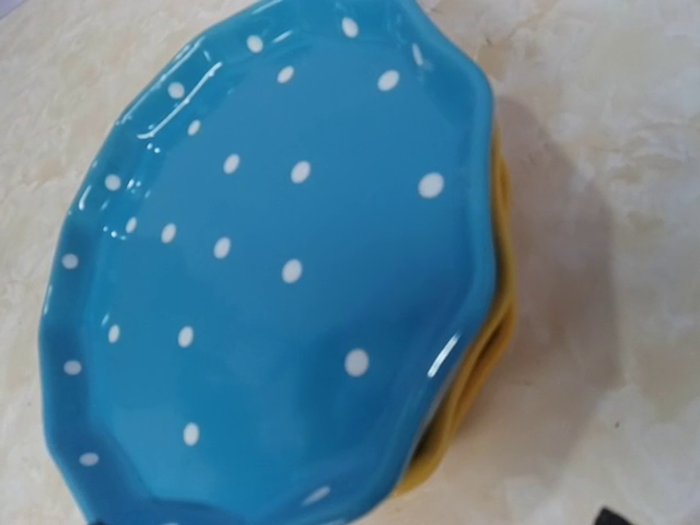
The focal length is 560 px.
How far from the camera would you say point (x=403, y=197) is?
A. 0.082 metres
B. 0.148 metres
B
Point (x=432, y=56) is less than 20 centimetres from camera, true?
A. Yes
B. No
A
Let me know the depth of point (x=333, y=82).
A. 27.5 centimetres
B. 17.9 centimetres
B
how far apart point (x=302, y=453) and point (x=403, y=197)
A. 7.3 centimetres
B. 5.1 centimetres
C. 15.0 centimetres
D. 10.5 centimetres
A
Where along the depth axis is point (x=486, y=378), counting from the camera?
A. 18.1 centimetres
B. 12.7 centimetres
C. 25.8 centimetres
A
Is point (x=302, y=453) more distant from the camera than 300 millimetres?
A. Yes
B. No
B
